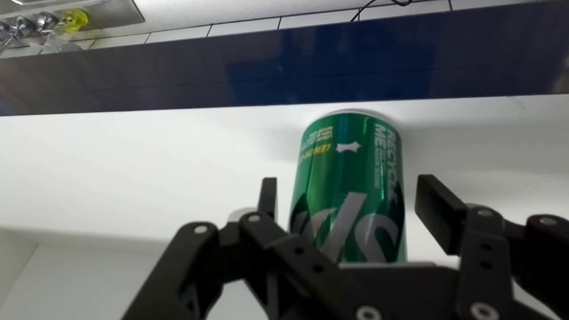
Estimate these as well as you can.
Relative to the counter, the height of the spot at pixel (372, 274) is ten centimetres.
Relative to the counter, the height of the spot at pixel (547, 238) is seven centimetres.
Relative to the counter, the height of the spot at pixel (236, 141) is zero centimetres.
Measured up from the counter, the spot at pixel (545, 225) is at seven centimetres.
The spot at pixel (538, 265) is eight centimetres above the counter.
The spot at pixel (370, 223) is seven centimetres above the counter.
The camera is twelve centimetres above the counter.
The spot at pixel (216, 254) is nine centimetres above the counter.
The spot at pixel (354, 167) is four centimetres above the counter.
